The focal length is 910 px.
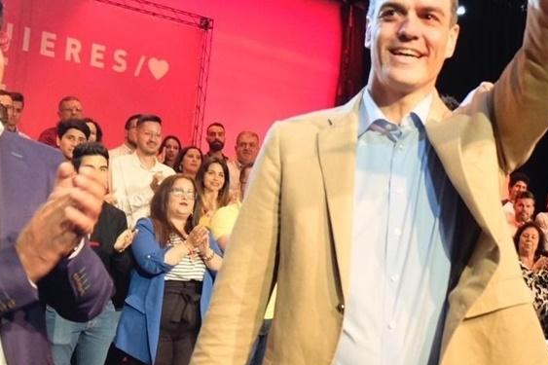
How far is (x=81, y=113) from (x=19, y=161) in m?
6.07

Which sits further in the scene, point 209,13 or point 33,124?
point 209,13

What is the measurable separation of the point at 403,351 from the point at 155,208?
393cm

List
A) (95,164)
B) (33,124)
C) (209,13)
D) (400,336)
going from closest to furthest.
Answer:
(400,336) → (95,164) → (33,124) → (209,13)

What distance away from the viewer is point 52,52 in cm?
927

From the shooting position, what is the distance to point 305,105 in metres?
11.6

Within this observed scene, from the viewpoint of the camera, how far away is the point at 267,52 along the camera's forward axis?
1125cm

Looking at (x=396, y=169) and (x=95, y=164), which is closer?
(x=396, y=169)

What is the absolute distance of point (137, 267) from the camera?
510 cm

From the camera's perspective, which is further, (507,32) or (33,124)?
(507,32)

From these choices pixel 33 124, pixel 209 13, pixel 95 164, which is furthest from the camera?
pixel 209 13

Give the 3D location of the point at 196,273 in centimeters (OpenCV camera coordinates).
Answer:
(-44, 52, 526)

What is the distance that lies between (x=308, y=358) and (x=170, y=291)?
364 centimetres

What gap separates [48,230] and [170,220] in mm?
3704

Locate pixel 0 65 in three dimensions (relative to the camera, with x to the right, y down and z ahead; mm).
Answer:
(-515, -221, 1813)

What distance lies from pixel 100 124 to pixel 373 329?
8323 millimetres

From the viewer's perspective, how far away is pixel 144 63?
9.96 m

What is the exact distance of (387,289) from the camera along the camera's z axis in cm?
160

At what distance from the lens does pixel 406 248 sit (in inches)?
64.2

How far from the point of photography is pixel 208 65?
34.8ft

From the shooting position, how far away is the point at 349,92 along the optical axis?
11.7m

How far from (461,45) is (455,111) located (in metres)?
10.7

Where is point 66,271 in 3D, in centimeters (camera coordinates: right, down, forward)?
(-39, 17, 177)
